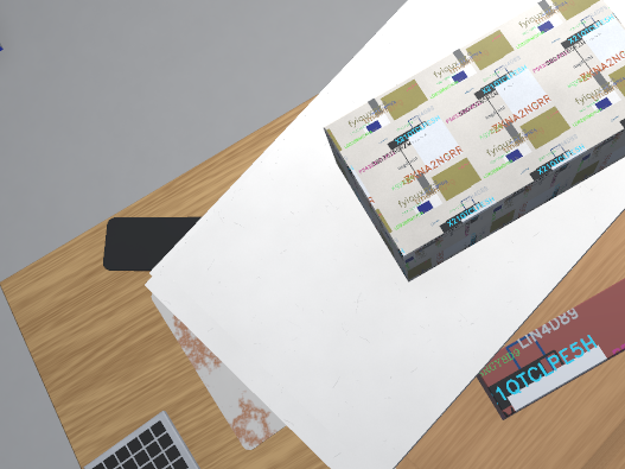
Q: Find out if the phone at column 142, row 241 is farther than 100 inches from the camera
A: no
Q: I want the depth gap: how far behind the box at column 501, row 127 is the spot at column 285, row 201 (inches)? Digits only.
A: 2.9
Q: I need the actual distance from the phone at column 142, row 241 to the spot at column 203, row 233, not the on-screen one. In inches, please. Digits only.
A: 26.6
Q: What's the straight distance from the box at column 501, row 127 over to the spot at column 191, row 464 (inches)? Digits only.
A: 30.4
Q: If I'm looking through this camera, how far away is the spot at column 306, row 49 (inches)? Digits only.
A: 83.1
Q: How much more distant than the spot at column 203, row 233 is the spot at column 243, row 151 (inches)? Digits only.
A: 26.7
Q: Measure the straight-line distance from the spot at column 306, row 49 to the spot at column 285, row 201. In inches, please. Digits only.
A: 64.1
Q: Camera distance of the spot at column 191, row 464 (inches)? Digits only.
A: 43.3
